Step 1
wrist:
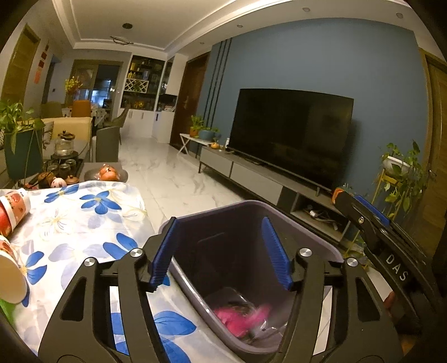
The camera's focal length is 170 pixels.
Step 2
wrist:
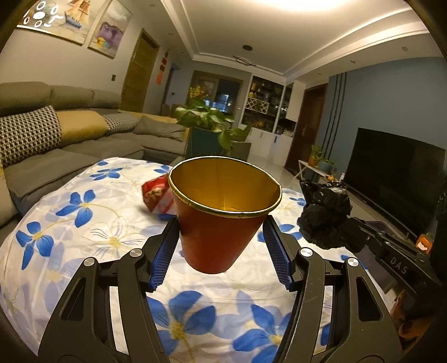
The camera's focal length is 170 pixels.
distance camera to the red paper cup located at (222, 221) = 0.09 meters
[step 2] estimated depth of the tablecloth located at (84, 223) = 0.20 meters
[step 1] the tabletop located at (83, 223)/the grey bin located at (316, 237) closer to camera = The tabletop
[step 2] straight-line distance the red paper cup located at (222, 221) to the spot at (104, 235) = 0.21 meters
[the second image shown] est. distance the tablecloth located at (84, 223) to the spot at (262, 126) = 5.06 meters
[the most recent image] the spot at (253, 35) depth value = 2.44 meters
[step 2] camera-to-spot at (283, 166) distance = 4.44 meters
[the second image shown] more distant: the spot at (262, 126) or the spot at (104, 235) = The spot at (262, 126)
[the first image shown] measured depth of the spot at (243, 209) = 0.33 meters
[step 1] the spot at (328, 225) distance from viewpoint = 1.18 meters
